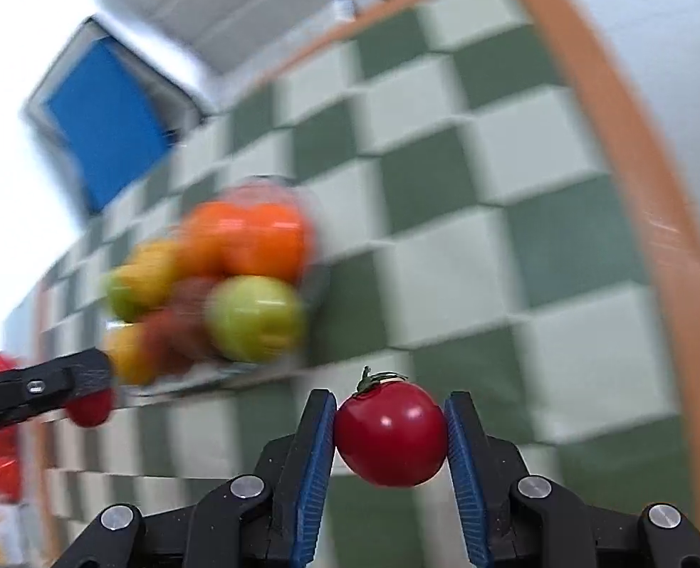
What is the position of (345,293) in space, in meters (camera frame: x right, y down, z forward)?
(-0.003, 0.007, 0.316)

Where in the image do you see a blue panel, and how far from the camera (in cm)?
(107, 128), 95.5 cm

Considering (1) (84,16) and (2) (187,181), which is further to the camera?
(1) (84,16)

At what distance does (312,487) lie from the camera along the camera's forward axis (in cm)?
7.7

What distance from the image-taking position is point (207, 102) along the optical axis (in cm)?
111.9

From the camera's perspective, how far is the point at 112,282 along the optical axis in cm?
39.3

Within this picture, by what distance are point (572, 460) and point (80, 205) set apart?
1374 mm

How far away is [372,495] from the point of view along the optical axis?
269 mm

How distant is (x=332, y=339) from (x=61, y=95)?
1.131m

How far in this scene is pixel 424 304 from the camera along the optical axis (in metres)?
0.282

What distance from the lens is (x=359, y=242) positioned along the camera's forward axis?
0.321m

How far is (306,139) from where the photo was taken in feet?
1.240

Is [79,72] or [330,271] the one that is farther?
[79,72]

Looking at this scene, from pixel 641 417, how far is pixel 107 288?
457mm

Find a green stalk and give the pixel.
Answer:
(369,383)

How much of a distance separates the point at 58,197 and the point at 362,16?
3.649ft

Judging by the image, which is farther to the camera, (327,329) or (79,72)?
(79,72)

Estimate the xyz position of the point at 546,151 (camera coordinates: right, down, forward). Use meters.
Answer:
(0.128, -0.089, 0.260)

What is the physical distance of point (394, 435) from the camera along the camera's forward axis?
105 millimetres
